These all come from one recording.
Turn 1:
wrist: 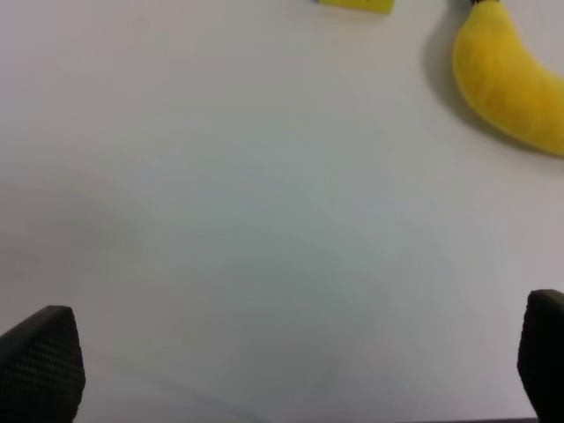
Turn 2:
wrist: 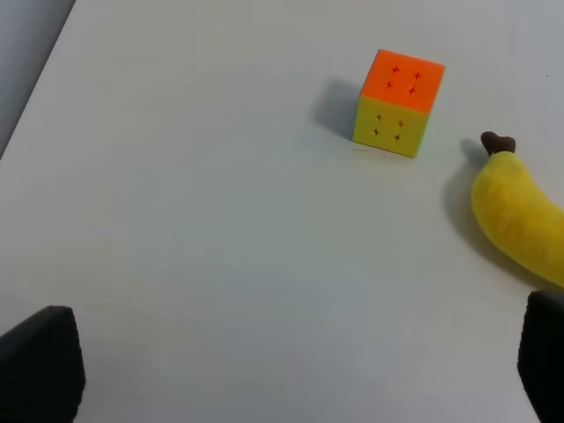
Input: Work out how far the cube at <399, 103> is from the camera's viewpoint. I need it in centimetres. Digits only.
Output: 40.5
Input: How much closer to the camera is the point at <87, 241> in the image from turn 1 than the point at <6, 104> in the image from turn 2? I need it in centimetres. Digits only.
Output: 11.2
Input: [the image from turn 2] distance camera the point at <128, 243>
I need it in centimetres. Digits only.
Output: 39.9
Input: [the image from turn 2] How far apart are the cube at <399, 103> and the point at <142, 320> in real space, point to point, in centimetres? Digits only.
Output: 24.3
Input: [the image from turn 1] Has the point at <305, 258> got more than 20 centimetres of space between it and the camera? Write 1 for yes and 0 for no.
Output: 1
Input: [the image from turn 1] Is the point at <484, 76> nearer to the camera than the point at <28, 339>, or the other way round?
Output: point at <28, 339>
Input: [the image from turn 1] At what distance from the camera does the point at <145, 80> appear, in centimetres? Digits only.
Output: 39.9
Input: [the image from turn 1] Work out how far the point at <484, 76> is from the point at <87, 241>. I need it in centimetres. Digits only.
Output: 29.2
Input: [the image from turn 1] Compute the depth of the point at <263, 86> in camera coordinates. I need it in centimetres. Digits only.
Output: 39.5
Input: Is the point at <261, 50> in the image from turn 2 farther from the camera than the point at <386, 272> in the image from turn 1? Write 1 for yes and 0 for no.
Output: 1
